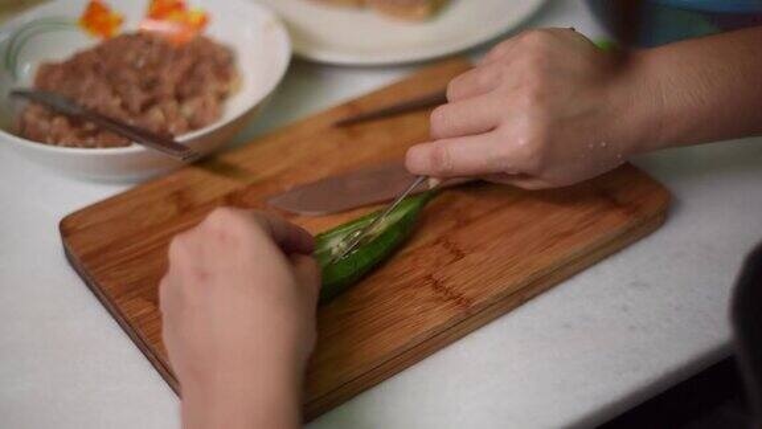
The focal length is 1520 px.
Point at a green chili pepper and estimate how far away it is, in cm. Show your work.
Position in the image: (368, 248)
Edges: (320, 290), (434, 192)
Span in pixels = sqrt((434 - 320)^2 + (290 - 192)^2) = 150 px
Physical span: about 6.5 cm
Distance = focal length * physical span / span in pixels = 1520 * 6.5 / 150 = 65.9 cm
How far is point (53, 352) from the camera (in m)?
0.651
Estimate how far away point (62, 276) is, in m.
0.684
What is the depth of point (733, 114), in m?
0.674
